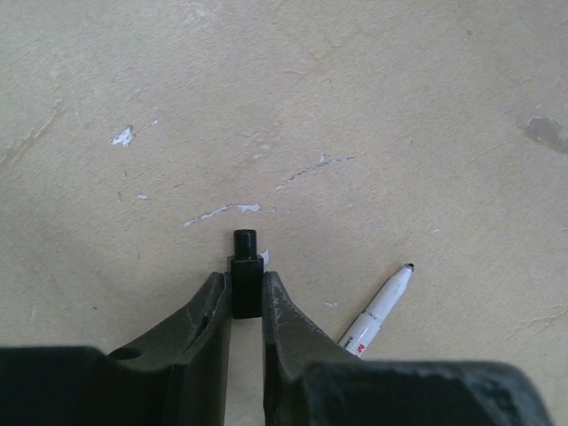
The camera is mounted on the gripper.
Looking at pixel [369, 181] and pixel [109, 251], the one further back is pixel [369, 181].
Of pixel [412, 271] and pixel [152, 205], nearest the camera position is pixel [152, 205].
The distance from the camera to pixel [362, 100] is 16.4 centimetres.
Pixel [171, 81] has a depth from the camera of 14.3 centimetres.
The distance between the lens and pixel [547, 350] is 20.1 centimetres.
